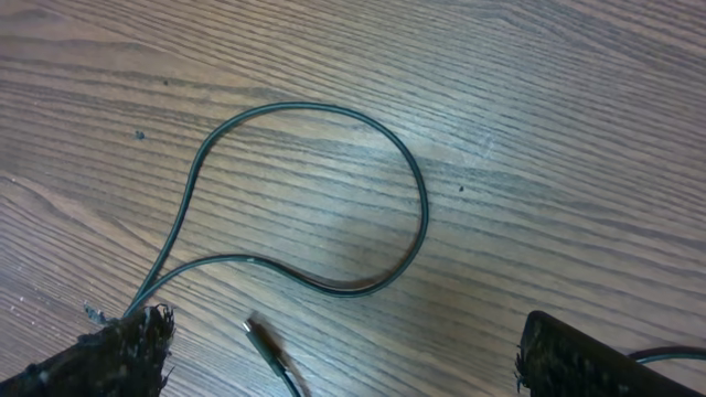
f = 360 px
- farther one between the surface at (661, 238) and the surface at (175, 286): The surface at (175, 286).
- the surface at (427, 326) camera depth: 21.6 centimeters.
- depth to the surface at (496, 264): 20.9 centimeters.
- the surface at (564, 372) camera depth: 7.7 centimeters.
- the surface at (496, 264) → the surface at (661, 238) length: 8.8 centimeters.
